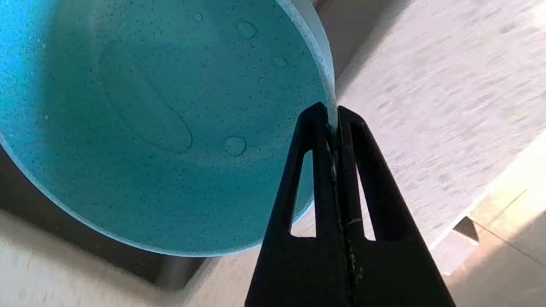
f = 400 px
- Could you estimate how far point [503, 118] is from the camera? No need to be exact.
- Roughly 19 centimetres
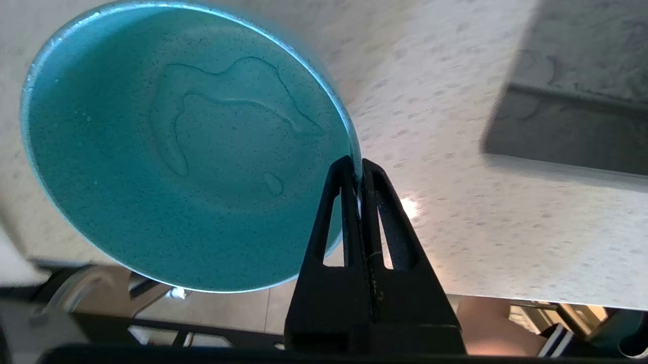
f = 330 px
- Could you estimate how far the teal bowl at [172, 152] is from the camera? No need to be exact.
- Roughly 18 centimetres
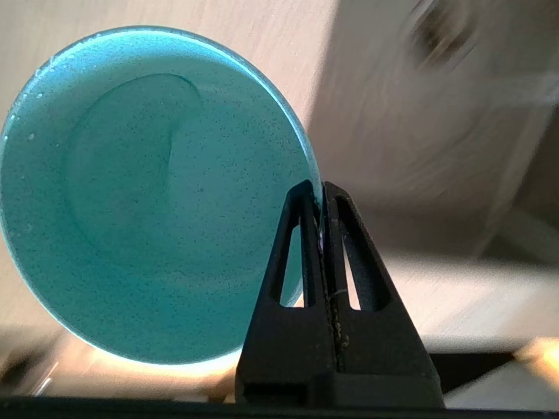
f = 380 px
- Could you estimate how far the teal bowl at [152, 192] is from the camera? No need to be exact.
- Roughly 17 centimetres
